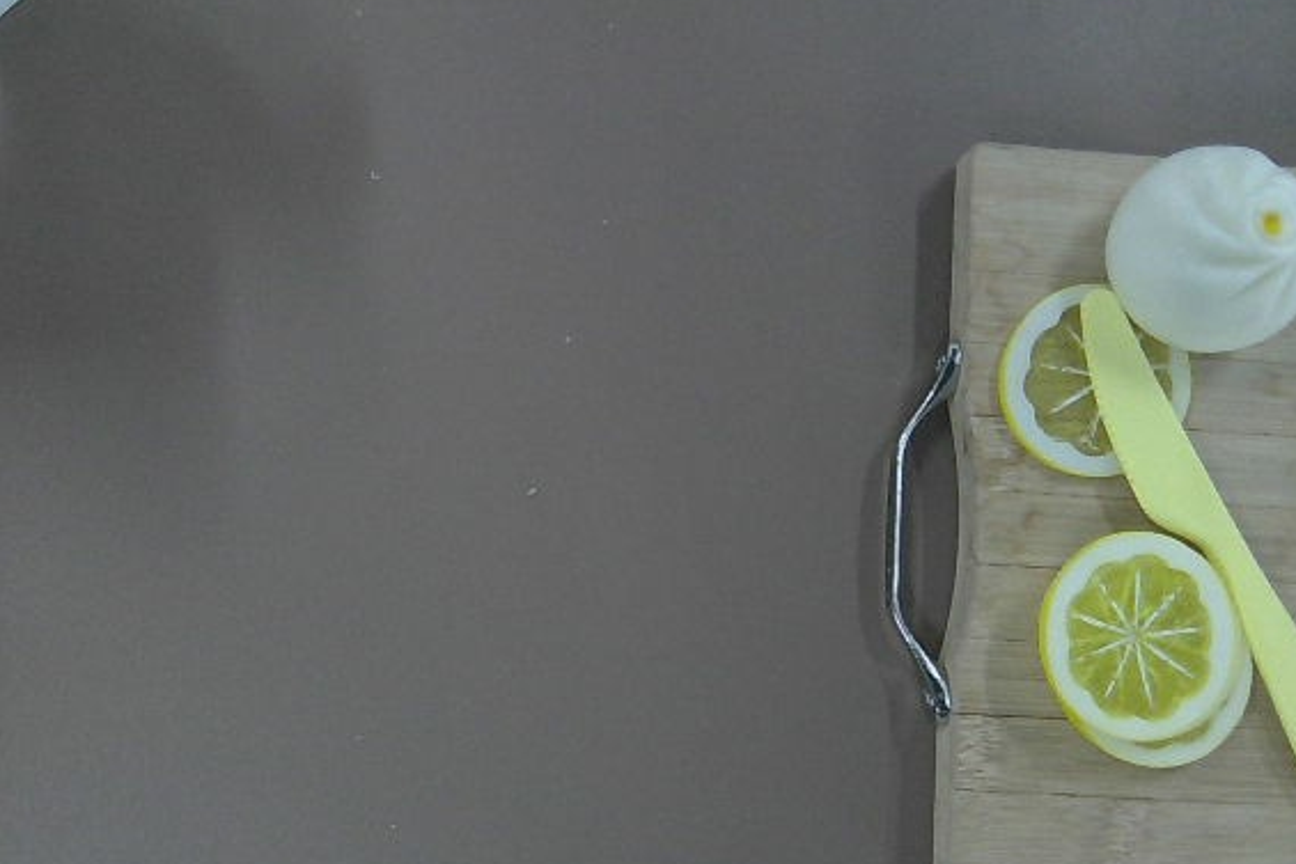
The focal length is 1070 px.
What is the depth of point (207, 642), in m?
0.321
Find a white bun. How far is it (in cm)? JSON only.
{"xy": [1214, 246], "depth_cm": 29.1}
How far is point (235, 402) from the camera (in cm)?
32.6
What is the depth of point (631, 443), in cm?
33.1
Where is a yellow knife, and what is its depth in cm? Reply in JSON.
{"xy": [1219, 546], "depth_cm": 31.3}
